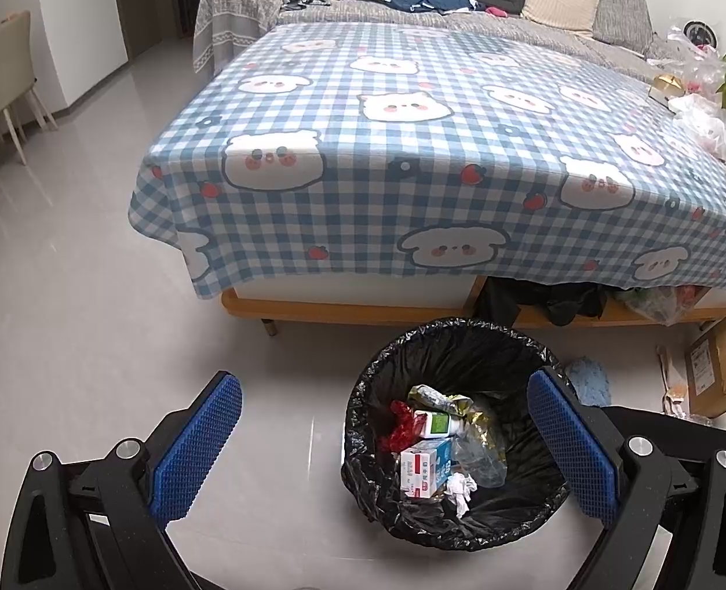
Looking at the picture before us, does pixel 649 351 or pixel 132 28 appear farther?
pixel 132 28

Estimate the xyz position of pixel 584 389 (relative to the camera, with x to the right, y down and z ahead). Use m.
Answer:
(0.413, 0.184, 0.560)

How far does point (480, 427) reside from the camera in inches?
18.77

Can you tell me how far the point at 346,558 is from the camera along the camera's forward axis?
1.581ft

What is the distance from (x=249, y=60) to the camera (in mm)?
483

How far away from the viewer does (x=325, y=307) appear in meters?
0.569

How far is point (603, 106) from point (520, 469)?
603mm

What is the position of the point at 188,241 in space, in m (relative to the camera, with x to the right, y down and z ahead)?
(-0.204, -0.060, 0.376)

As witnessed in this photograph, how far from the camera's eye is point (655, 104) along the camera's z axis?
531 millimetres

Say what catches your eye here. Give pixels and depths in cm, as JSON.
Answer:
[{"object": "milk carton", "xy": [425, 468], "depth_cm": 41.7}, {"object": "black bag", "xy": [447, 355], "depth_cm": 47.8}, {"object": "blue checked cloth", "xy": [444, 158], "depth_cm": 30.8}]

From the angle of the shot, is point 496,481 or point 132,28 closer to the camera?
point 496,481

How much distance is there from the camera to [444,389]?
0.540 m

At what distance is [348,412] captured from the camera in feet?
1.227

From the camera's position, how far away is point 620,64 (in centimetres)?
94.9

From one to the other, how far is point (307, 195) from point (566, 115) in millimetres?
376

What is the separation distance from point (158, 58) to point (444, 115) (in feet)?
10.152

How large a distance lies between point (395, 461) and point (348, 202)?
0.345m

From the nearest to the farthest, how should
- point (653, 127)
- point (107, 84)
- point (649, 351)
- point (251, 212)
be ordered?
point (251, 212), point (653, 127), point (649, 351), point (107, 84)
